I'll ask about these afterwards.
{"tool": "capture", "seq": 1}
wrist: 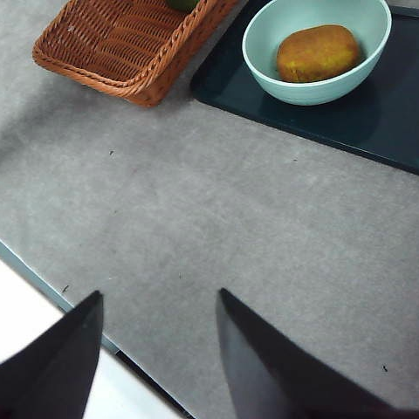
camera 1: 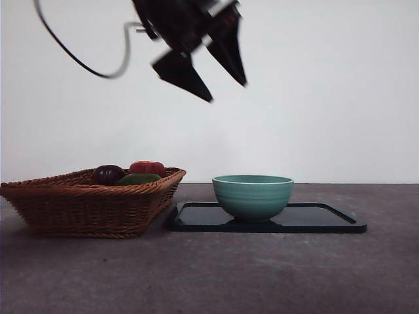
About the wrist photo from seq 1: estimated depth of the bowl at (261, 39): 376 millimetres
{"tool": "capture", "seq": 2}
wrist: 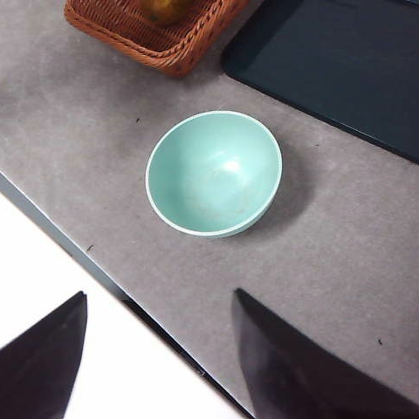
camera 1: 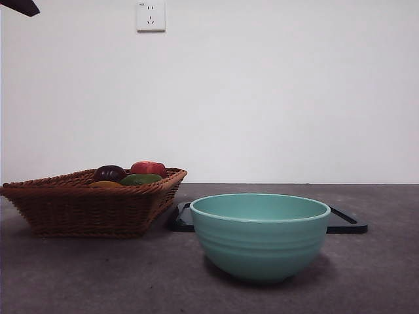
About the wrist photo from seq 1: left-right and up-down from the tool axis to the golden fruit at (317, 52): 136 millimetres right; 74 millimetres up
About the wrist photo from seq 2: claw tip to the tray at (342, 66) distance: 370 millimetres
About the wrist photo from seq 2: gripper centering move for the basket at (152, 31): 7 millimetres left; 100 millimetres up
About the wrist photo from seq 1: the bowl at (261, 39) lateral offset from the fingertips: 98 millimetres right
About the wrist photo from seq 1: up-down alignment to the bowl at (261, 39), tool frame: 86 millimetres up
